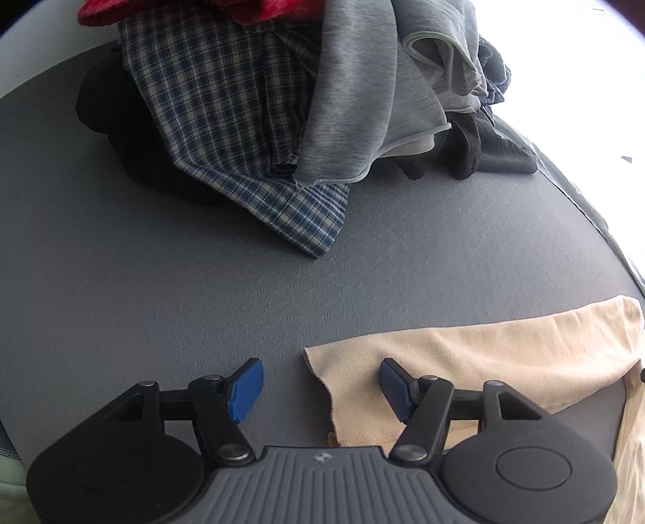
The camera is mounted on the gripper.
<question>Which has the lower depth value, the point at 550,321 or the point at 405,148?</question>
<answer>The point at 405,148</answer>
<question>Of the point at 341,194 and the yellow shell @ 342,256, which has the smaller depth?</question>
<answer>Not in this picture</answer>
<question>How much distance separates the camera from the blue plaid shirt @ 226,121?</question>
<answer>About 15.3 cm</answer>
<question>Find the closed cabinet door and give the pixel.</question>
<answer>Not visible</answer>
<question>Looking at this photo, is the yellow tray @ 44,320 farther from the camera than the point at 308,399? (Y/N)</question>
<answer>Yellow tray not visible</answer>
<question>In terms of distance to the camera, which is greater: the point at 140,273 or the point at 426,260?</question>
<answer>The point at 426,260</answer>
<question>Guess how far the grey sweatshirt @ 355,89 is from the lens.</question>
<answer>About 12.8 cm</answer>
